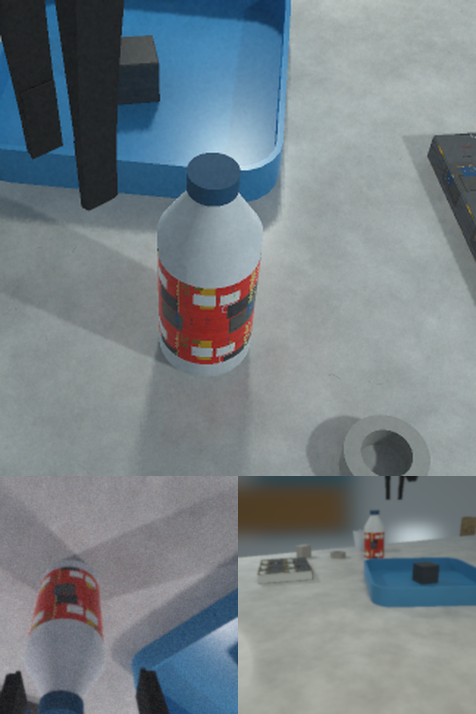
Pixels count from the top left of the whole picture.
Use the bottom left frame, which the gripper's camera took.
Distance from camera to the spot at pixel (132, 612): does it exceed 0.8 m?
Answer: no
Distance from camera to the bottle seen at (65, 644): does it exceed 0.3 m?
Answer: no
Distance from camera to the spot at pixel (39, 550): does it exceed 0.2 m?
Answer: yes
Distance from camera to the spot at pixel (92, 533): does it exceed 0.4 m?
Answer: no
